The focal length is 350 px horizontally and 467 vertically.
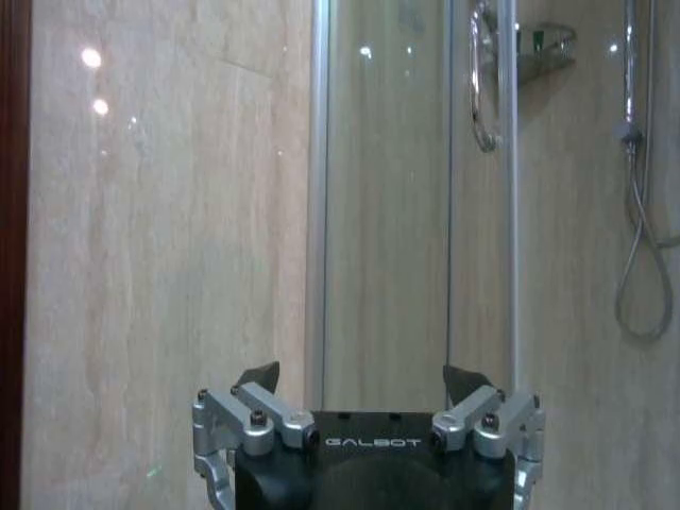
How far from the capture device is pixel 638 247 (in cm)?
99.9

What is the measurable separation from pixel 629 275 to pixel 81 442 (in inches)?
53.66

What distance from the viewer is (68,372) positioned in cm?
58.6

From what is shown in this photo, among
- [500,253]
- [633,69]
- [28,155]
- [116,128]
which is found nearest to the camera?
[500,253]

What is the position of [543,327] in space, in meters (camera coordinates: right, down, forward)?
(0.682, 0.178, 1.194)

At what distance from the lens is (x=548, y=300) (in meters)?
1.186

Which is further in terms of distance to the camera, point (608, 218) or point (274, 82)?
point (608, 218)

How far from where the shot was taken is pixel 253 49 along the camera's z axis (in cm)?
75.5

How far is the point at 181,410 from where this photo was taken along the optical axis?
0.682 meters

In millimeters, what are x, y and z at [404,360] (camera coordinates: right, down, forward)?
(103, 133, 609)

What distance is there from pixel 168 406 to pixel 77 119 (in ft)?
1.360

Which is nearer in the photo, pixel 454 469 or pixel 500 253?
pixel 454 469

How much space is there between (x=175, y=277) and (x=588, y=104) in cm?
125.9

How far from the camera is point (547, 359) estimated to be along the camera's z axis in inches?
46.31

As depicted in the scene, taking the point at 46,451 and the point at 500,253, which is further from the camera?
the point at 46,451

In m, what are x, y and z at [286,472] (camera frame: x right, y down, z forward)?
(-0.020, 0.054, 0.118)

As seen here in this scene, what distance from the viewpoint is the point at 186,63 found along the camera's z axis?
681mm

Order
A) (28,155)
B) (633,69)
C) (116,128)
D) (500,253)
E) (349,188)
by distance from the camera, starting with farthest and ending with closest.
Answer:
(633,69) → (349,188) → (116,128) → (28,155) → (500,253)

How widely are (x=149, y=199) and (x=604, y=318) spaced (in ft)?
4.080

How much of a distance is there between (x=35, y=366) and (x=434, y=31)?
0.769 m

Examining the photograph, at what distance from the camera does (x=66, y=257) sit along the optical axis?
1.914 ft

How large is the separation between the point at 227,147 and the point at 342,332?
38.1 centimetres

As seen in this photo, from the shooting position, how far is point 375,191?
689mm
